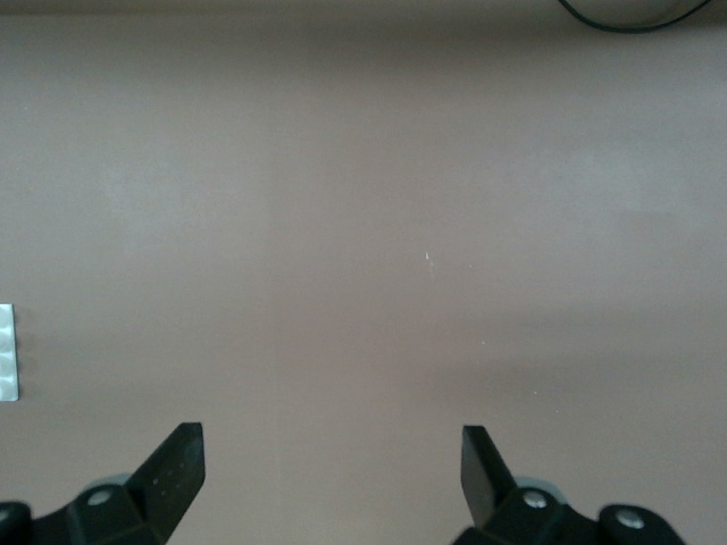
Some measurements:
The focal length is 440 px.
Camera-to-point (550, 315) range? (Unit: millimeters) Format: JSON -> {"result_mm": 588}
the depth at point (100, 231)? (Unit: millimeters) Format: JSON -> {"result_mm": 559}
What is the distance between the camera and point (233, 220)? (Unit: millimeters) Format: JSON -> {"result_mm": 564}
